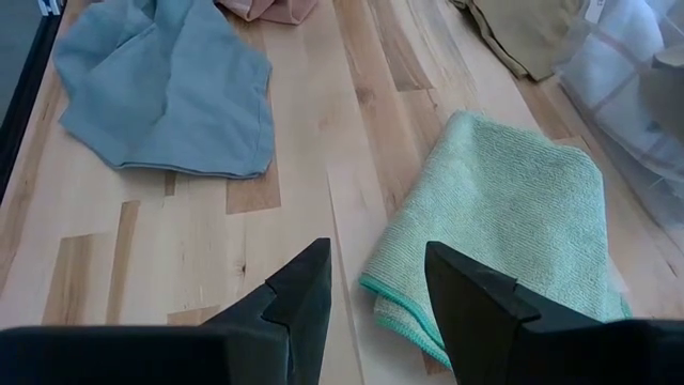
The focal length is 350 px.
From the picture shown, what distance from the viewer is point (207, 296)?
259 mm

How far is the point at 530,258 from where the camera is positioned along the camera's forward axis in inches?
9.35

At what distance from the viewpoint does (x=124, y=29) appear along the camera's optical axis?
335 mm

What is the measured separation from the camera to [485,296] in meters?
0.069

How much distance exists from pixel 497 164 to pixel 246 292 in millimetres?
223

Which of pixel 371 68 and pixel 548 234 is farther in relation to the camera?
pixel 371 68

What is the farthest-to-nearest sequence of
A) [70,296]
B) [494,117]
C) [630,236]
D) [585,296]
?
[494,117] > [630,236] > [70,296] > [585,296]

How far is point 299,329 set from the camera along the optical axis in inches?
2.50

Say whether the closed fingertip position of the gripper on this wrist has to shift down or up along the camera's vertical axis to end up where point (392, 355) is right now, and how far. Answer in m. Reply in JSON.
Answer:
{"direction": "down", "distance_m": 0.095}

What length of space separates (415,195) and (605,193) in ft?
0.631

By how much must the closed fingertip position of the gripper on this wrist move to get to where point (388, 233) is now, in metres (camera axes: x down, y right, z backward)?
(0.010, 0.019, -0.139)

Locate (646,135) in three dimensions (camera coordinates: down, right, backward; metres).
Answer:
(-0.052, 0.266, -0.304)

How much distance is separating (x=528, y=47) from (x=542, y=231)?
25.7 cm

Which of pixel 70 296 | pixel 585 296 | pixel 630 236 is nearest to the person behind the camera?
pixel 585 296

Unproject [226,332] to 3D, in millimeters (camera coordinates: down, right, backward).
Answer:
(14, -12, -35)

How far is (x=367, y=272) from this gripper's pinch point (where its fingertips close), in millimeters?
130

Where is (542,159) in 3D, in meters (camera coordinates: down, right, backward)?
(-0.026, 0.149, -0.262)

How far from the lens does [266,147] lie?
0.322 metres

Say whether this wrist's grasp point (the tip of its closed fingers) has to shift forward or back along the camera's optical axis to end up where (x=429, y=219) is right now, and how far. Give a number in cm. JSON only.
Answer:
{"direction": "forward", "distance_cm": 14.0}

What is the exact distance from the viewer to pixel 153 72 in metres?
0.327

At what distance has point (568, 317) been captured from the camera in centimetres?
6.1

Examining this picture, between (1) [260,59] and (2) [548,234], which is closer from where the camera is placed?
(2) [548,234]

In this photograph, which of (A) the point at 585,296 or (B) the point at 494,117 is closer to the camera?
(A) the point at 585,296

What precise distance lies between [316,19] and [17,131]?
32.8 centimetres

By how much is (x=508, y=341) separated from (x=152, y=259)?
0.913 feet

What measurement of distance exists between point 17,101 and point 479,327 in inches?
18.19

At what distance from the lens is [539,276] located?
0.231 metres
